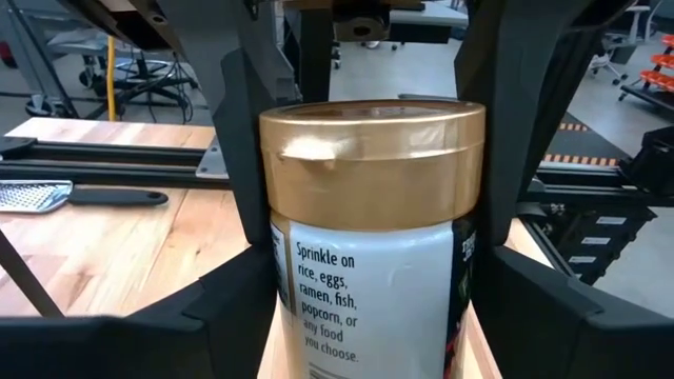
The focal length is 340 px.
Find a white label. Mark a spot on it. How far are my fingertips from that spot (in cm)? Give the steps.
Where the fingertips would meet: at (371, 252), depth ≈ 11.0 cm
White label: at (371, 277), depth ≈ 7.7 cm
Forward = object depth - fingertip depth = 7.7 - 11.0 = -3.3 cm
Right of the fingertips ≈ -0.3 cm
Down from the fingertips ≈ 0.0 cm
Distance = sqrt(forward^2 + right^2 + down^2) = sqrt((-3.3)^2 + (-0.3)^2 + 0.0^2) = 3.3 cm
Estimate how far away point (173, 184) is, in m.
0.465
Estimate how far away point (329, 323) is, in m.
0.082
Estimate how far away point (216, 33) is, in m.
0.090
